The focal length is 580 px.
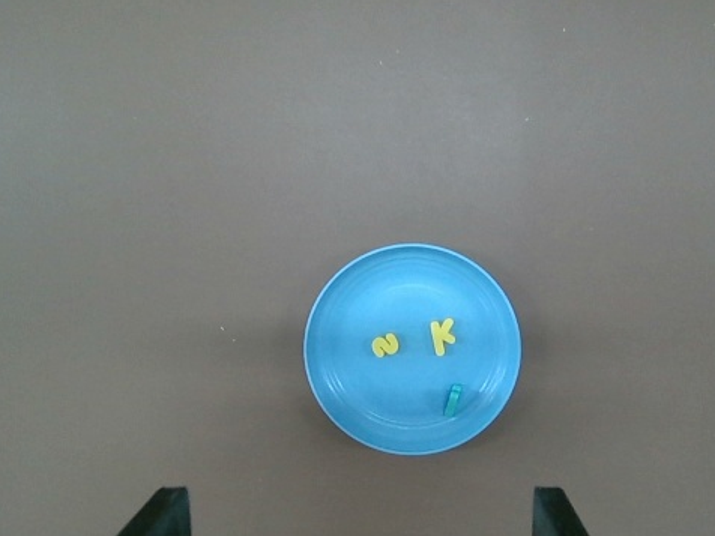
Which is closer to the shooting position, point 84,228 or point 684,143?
point 684,143

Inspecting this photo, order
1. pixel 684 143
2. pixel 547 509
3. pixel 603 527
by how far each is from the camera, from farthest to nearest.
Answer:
pixel 603 527 > pixel 684 143 > pixel 547 509

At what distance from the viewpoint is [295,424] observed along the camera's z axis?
572 millimetres

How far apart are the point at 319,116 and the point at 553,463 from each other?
0.400 m

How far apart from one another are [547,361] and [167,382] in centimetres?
36.9

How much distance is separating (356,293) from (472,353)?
0.123m

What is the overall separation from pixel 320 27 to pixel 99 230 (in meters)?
0.282

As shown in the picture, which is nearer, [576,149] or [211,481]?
[576,149]

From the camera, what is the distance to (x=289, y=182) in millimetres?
551

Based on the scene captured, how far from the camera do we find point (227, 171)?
0.556 m

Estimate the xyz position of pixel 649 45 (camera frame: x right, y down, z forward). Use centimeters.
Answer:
(26.3, -20.0, 50.7)

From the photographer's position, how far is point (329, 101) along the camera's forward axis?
540mm

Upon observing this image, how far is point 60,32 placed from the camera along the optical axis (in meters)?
0.559

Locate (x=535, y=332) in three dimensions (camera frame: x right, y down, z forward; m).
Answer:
(0.169, 0.061, 0.541)

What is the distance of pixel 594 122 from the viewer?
1.700ft

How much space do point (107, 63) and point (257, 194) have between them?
18.3cm

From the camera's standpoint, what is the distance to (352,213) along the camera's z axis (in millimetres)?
548

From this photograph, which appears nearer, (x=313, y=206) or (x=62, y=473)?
(x=313, y=206)

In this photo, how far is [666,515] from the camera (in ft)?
1.788

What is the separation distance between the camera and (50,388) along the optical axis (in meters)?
0.594

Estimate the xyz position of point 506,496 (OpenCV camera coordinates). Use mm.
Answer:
(147, 225, 559)

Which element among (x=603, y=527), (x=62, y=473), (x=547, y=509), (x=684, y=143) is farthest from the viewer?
(x=62, y=473)

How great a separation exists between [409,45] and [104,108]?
28.9cm
